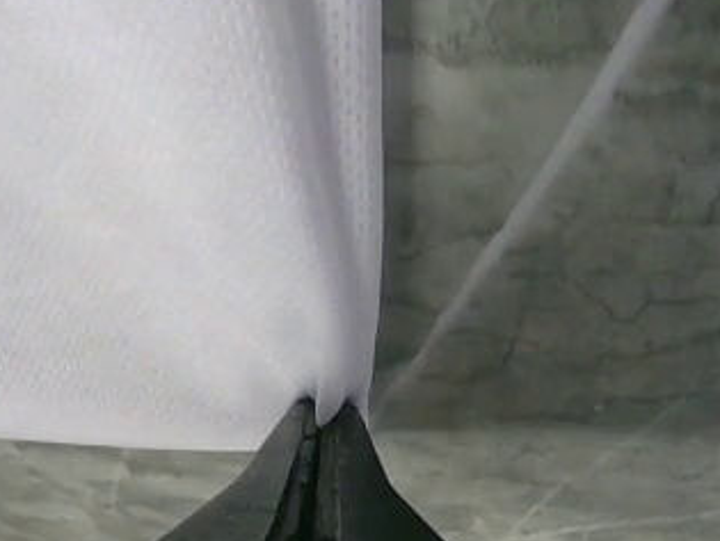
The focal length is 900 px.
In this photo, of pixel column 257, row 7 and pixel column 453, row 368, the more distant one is pixel column 453, row 368.
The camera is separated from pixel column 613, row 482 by 6 inches.
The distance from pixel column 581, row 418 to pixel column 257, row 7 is 3 inches.
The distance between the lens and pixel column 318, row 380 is 5 inches.
